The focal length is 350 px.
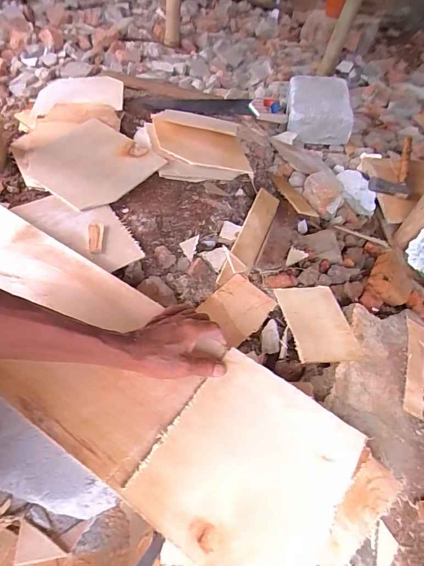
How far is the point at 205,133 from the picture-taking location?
0.858 m

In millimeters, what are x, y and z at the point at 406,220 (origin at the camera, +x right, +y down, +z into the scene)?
(490, -157, 892)

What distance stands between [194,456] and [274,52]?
1.787m

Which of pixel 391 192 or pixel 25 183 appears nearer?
pixel 25 183

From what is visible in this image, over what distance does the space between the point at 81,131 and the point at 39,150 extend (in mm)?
101

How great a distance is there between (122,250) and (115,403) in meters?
0.299

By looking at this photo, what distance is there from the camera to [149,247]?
67.5cm

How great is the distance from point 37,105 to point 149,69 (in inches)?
23.76

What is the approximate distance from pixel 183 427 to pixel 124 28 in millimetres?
1729

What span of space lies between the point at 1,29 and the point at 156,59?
673 mm

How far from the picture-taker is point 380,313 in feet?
2.338

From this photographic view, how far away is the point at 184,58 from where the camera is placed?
1383mm

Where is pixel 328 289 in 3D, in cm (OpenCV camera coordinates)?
(22.7, 1.3, 68.9)

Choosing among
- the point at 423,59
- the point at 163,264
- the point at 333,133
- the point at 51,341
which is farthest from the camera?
the point at 423,59

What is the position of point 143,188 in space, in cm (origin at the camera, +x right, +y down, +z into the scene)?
(-14.1, -19.6, 73.2)

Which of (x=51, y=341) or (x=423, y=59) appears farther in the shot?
(x=423, y=59)

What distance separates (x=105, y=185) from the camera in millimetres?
706

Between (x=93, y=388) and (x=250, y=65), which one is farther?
(x=250, y=65)

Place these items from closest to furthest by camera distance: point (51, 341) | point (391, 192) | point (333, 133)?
point (51, 341), point (391, 192), point (333, 133)

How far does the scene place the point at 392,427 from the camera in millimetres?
546

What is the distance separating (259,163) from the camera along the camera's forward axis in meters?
0.996

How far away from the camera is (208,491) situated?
1.186ft

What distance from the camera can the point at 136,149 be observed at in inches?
30.58
